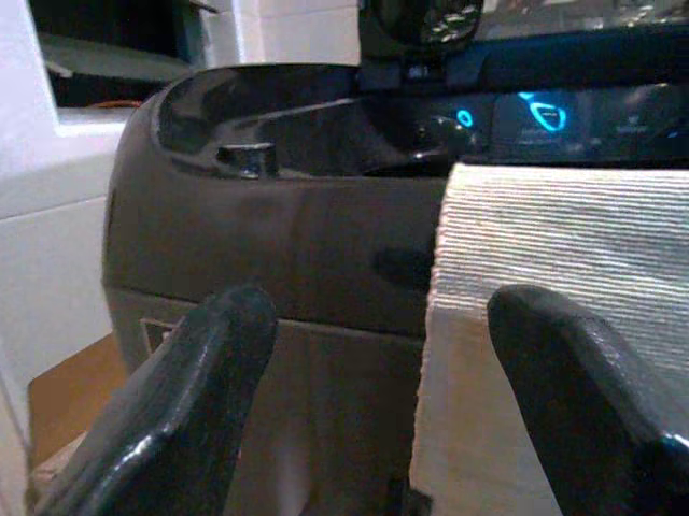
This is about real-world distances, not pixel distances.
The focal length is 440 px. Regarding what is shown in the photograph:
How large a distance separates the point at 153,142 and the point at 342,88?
29.8 cm

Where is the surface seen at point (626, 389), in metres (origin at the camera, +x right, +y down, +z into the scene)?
(0.039, 0.018, 0.061)

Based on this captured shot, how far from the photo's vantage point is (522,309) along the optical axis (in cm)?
8.9

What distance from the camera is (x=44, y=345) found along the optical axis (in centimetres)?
52.7

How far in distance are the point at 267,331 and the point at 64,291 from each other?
563 millimetres

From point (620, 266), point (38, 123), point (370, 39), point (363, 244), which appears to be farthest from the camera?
point (38, 123)

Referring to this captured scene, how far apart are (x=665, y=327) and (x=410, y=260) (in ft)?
0.229

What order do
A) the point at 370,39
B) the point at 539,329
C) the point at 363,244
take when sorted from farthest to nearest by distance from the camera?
the point at 370,39
the point at 363,244
the point at 539,329

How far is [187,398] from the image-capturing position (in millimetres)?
61

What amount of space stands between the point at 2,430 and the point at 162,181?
1.588 feet

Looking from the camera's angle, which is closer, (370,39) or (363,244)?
(363,244)

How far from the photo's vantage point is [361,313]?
0.483ft

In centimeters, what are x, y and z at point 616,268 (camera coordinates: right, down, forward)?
(7.0, 0.2, 11.4)

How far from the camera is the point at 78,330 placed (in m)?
0.566

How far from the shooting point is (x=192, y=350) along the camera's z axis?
0.225ft

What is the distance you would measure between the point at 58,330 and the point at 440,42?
0.555m

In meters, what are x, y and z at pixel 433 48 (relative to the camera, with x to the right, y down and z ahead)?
(0.082, -0.203, 0.417)

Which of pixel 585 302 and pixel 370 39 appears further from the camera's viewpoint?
pixel 370 39

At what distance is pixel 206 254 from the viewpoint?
175 millimetres

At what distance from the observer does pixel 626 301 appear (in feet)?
0.374

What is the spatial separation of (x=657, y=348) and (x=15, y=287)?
600mm

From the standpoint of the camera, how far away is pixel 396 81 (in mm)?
467
